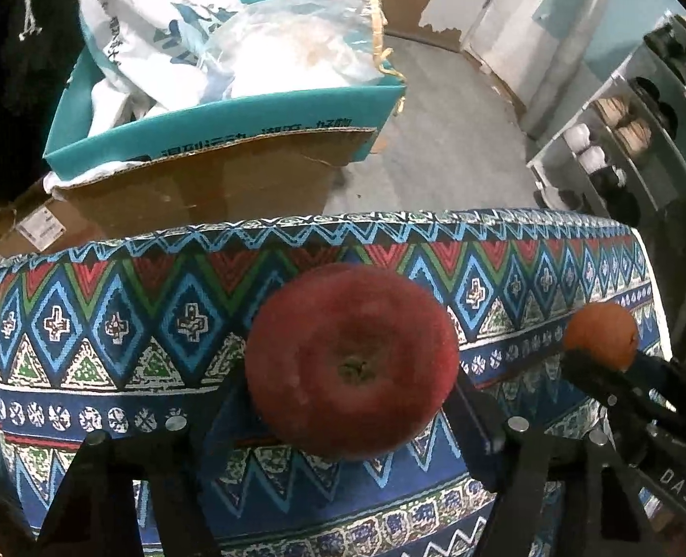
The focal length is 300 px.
Q1. Checking: how far is pixel (581, 249) from my camera right now? (Unit: cm) Format: JSON
A1. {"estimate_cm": 19.7}

Q2. Estimate the distance from the camera to pixel (236, 361). (Unit: cm) Format: JSON
A2. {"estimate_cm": 12.1}

Q3. depth from camera for pixel (540, 336)
(Unit: cm) Format: JSON
A3. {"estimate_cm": 17.5}

Q4. Between pixel (310, 487) and pixel (206, 342), what's the distance? (Unit: cm) Format: JSON
A4. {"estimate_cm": 8.1}

